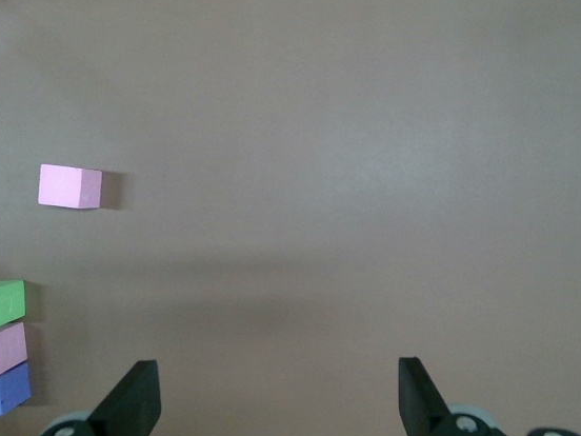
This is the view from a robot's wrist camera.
From the lens, pixel (124,14) is about 66 centimetres away.
The distance between the lens and pixel (389,94) is 63 centimetres.
The Euclidean distance from pixel (72,165) to pixel (93,315) measures 25 centimetres.
The Euclidean distance from pixel (520,39) to pixel (389,94) measures 22 centimetres.
Pixel (514,396) sits 63 centimetres from the camera.
Pixel (514,396) and pixel (124,14) sit about 87 centimetres from each other.
The image puts pixel (520,39) at a depth of 61 centimetres.
The range from the camera to pixel (18,78) is 68 centimetres.
